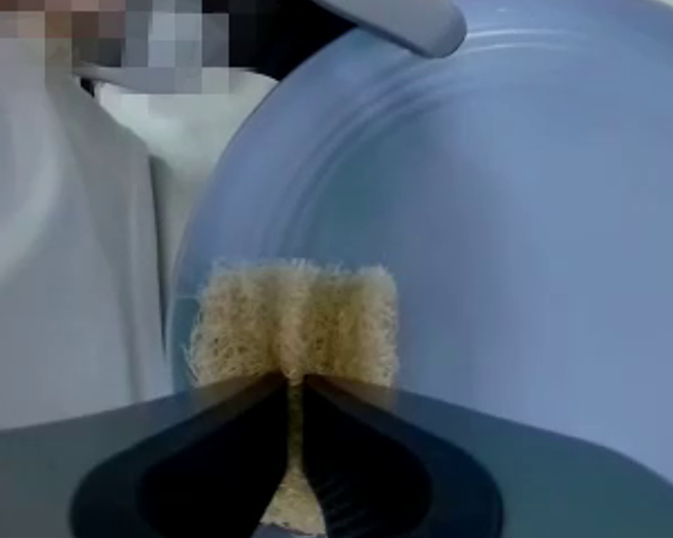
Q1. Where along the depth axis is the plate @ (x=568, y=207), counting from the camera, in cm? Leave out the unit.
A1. 12.2

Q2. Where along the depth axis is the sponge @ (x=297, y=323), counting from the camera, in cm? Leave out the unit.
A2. 12.2

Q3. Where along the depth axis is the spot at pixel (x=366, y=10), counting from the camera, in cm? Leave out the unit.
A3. 10.8

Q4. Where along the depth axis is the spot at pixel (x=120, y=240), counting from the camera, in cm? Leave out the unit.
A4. 15.4

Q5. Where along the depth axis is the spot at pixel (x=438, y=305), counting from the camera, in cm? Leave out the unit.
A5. 13.2

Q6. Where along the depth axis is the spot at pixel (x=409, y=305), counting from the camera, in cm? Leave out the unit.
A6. 13.5

